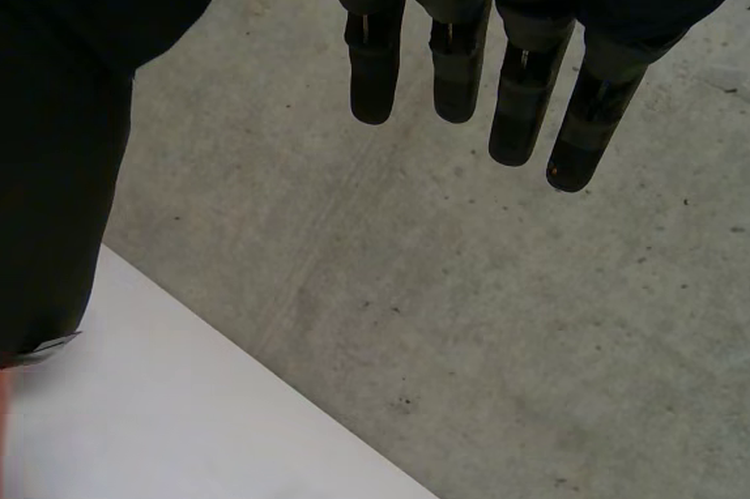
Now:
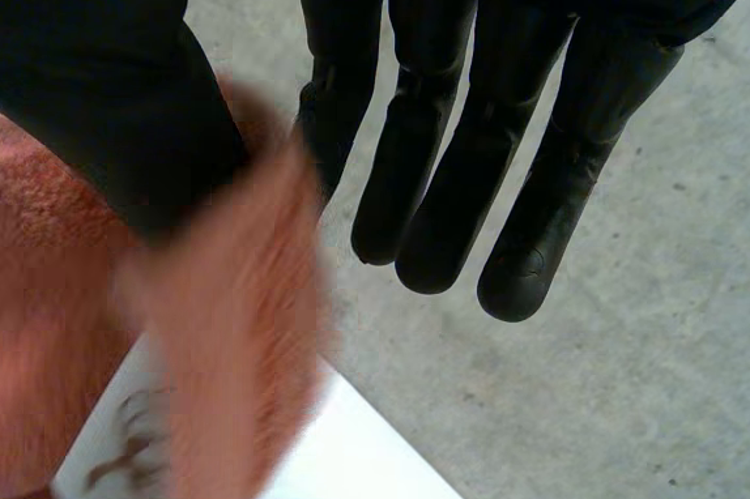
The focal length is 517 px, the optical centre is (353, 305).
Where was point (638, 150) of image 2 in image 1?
[685, 201]
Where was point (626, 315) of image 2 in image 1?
[714, 367]
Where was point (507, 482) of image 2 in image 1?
out of view
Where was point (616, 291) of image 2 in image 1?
[697, 344]
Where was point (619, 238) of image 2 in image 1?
[688, 288]
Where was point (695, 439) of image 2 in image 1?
out of view
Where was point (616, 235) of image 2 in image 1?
[683, 286]
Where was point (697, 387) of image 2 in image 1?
out of view
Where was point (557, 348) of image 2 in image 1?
[647, 413]
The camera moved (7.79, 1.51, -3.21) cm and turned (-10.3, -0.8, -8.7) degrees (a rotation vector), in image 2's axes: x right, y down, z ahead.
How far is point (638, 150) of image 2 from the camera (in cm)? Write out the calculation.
Match in image 1: (685, 201)
Lens distortion: small
Corrected for the turn = (685, 201) rotated by (10.3, 0.8, 8.7) degrees = (731, 155)
Shift in x = 731 - 638 = 93 px
Pixels from centre = 731 - 353 = 378 px
Depth = (focal length * move right - pixels from centre * move ahead) / shift = (517 * 7.79 - 378 * (-3.21)) / 93 = (4027.43 - (-1213.38)) / 93 = 5240.81 / 93 = 56.4 cm
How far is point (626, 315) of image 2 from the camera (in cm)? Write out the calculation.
Match in image 1: (714, 367)
Lens distortion: small
Corrected for the turn = (714, 367) rotated by (10.3, 0.8, 8.7) degrees = (713, 328)
Shift in x = 713 - 626 = 87 px
Pixels from centre = 713 - 353 = 360 px
Depth = (focal length * move right - pixels from centre * move ahead) / shift = (517 * 7.79 - 360 * (-3.21)) / 87 = (4027.43 - (-1155.6)) / 87 = 5183.03 / 87 = 59.6 cm
